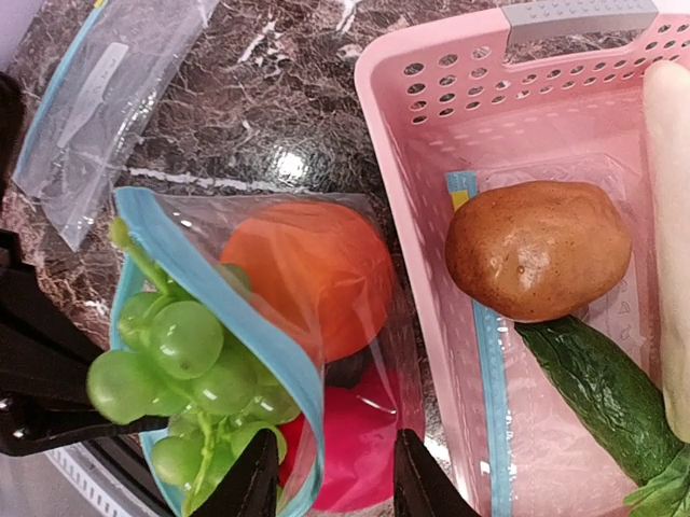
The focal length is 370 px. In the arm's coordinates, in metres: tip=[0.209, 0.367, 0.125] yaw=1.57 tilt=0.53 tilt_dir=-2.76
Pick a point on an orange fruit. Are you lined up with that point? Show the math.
Orange fruit: pixel (315, 259)
Where the gripper would land: (366, 388)
Offset right in the picture ≈ -0.013 m
Offset up in the picture ≈ 0.054 m
Picture right, in the arm's axes = (cos(yaw), sin(yaw)) = (cos(1.57), sin(1.57)) = (0.001, 1.000)
Picture up, in the arm's axes = (-sin(yaw), cos(yaw)) = (-1.000, 0.001)
Move = offset right * picture right + offset up * picture up = -0.013 * (0.001, 1.000) + 0.054 * (-1.000, 0.001) = (-0.054, -0.013) m
New position = tip + move = (0.209, 0.367) + (-0.054, -0.013) = (0.155, 0.354) m
Length of the move = sqrt((-0.054)^2 + (-0.013)^2) = 0.056 m
Lined up (within 0.02 m)? 0.056 >= 0.02, so no
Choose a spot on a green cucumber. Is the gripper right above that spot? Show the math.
Green cucumber: pixel (611, 395)
Where the gripper would land: (366, 388)
Offset right in the picture ≈ 0.120 m
Offset up in the picture ≈ -0.013 m
Picture right, in the arm's axes = (cos(yaw), sin(yaw)) = (cos(1.57), sin(1.57)) = (0.001, 1.000)
Picture up, in the arm's axes = (-sin(yaw), cos(yaw)) = (-1.000, 0.001)
Move = offset right * picture right + offset up * picture up = 0.120 * (0.001, 1.000) + (-0.013) * (-1.000, 0.001) = (0.013, 0.120) m
New position = tip + move = (0.209, 0.367) + (0.013, 0.120) = (0.222, 0.487) m
Length of the move = sqrt(0.013^2 + 0.120^2) = 0.121 m
Lined up (within 0.02 m)? 0.121 >= 0.02, so no
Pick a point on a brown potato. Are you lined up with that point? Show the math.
Brown potato: pixel (537, 248)
Where the gripper would land: (366, 388)
Offset right in the picture ≈ 0.069 m
Offset up in the picture ≈ 0.057 m
Picture right, in the arm's axes = (cos(yaw), sin(yaw)) = (cos(1.57), sin(1.57)) = (0.001, 1.000)
Picture up, in the arm's axes = (-sin(yaw), cos(yaw)) = (-1.000, 0.001)
Move = offset right * picture right + offset up * picture up = 0.069 * (0.001, 1.000) + 0.057 * (-1.000, 0.001) = (-0.057, 0.069) m
New position = tip + move = (0.209, 0.367) + (-0.057, 0.069) = (0.152, 0.436) m
Length of the move = sqrt((-0.057)^2 + 0.069^2) = 0.089 m
Lined up (within 0.02 m)? 0.089 >= 0.02, so no
